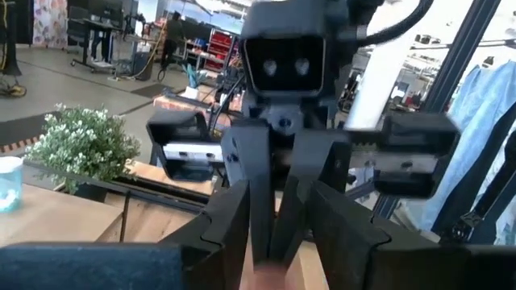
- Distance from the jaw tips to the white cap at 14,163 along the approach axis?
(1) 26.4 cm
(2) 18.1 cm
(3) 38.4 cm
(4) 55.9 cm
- (2) 18.1 cm
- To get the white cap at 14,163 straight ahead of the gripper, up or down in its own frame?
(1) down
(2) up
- (1) down
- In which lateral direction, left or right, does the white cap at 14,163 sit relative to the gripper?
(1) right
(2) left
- (2) left
